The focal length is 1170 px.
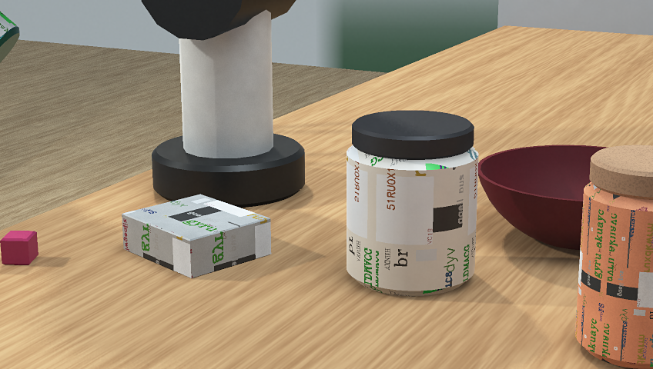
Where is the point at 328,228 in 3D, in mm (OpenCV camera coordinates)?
(1, 33, 878)

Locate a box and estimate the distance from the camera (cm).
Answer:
(196, 235), 77.7 cm

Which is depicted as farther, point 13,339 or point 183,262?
point 183,262

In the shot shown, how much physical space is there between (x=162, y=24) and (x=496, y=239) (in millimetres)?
306

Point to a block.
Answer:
[19, 247]

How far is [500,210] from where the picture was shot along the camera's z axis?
833 millimetres

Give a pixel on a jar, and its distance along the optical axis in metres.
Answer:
[411, 202], 0.722 metres

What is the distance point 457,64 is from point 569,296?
0.824m

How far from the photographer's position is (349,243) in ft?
2.500

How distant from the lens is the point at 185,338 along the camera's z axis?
68.3 cm

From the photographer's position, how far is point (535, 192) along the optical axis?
90.6 cm

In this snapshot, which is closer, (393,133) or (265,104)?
(393,133)

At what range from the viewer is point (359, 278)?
0.754 meters

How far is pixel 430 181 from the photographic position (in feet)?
2.359

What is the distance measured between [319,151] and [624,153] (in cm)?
48.4

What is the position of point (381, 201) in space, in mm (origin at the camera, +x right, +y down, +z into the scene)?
(34, 11, 728)

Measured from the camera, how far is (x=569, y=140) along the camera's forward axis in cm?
113.8

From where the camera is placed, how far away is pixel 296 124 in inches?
47.44

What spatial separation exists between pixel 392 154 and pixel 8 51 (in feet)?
1.680
